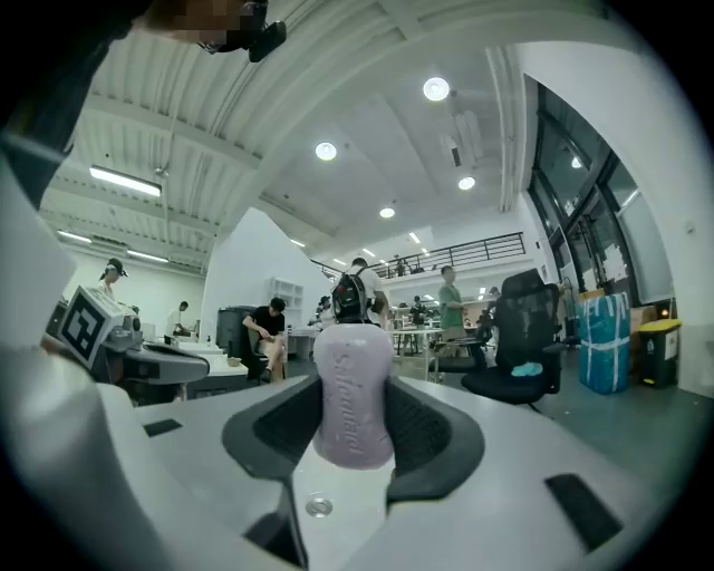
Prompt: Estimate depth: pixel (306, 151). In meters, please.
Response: Estimated at 3.414 m.

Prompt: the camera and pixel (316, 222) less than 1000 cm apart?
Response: yes

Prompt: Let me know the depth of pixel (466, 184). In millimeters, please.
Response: Roughly 3711 mm from the viewpoint.

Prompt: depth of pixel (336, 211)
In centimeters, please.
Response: The depth is 569.7 cm.

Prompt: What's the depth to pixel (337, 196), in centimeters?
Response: Looks like 506.1 cm.

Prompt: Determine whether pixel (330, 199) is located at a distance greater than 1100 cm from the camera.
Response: no

